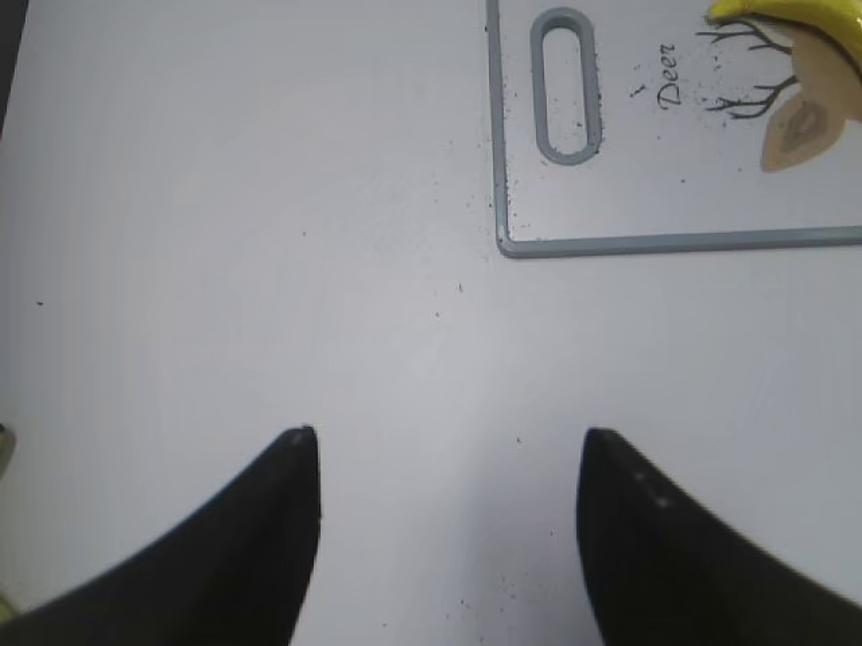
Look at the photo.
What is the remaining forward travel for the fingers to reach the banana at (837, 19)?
32.8 centimeters

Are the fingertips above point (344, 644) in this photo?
yes

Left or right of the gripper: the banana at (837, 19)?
right

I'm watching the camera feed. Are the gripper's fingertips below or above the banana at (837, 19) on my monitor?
below

